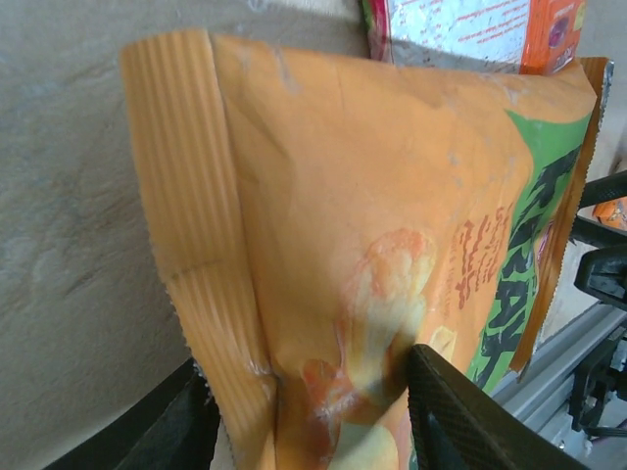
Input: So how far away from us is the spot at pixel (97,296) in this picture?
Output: about 8.5 cm
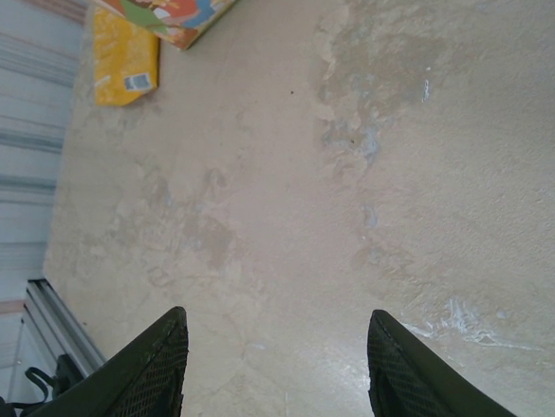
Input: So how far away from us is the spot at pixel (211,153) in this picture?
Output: about 33.2 cm
